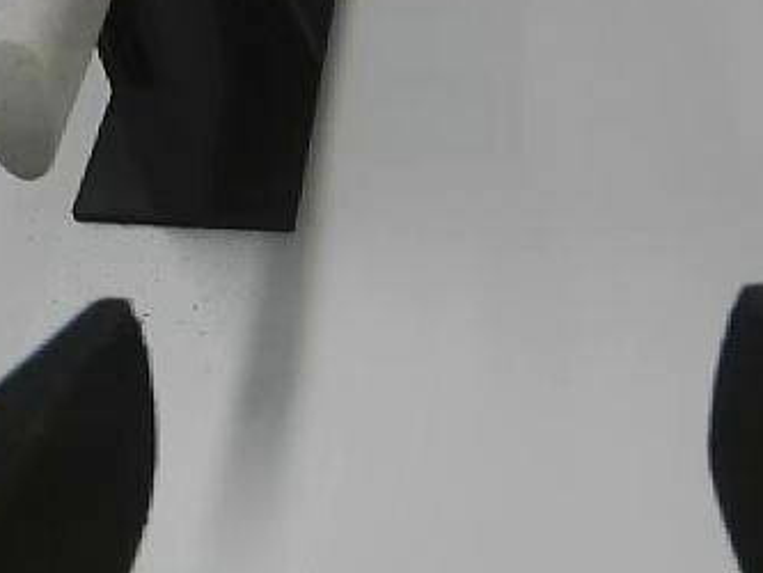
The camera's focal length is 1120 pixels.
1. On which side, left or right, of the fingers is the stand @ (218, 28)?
left
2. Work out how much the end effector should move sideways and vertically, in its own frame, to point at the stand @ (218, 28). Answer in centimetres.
left: 7.3 centimetres, then down: 5.2 centimetres
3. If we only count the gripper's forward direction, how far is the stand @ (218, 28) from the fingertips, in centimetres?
around 27.8 centimetres
